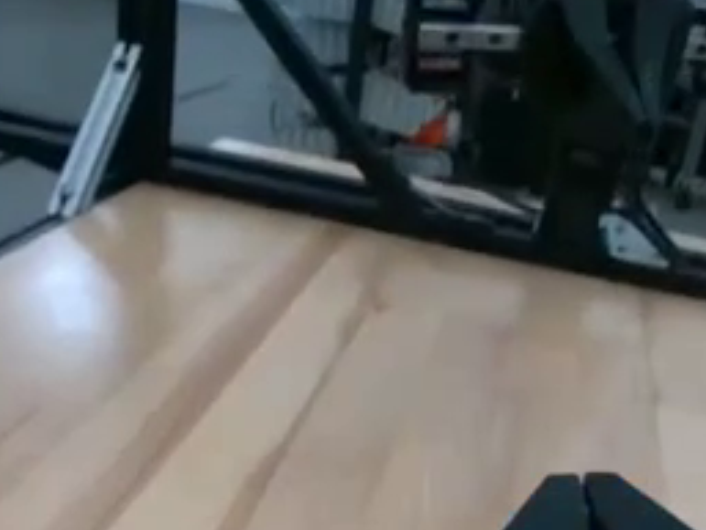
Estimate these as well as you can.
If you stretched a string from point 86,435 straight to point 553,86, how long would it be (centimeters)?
My estimate is 26.5 cm.
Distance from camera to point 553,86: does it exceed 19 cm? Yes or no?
Yes.
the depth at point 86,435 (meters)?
Its depth is about 0.419 m.
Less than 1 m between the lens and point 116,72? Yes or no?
Yes.
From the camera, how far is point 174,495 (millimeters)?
Depth: 384 mm.
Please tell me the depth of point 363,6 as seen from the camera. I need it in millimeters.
2912 mm from the camera.
